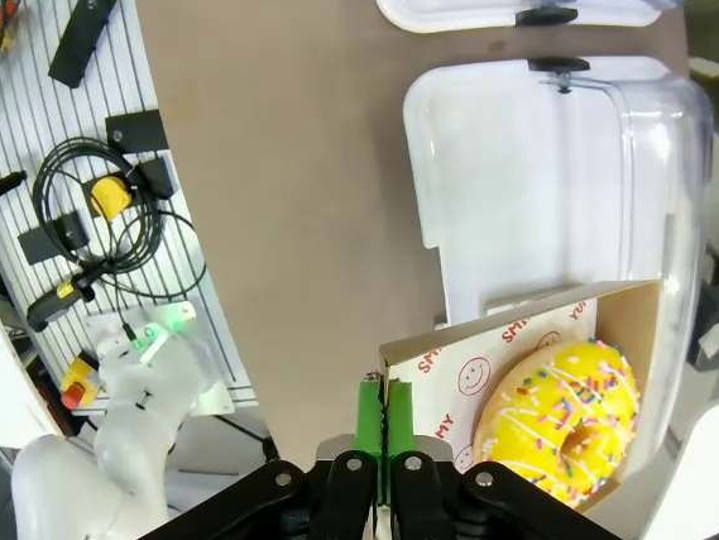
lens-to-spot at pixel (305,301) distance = 53.7 centimeters
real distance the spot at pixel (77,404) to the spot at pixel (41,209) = 36.9 centimeters
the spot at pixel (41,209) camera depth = 62.5 centimeters
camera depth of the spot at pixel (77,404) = 73.1 centimeters
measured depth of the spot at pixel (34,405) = 76.4 centimeters
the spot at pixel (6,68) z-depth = 53.9 centimeters
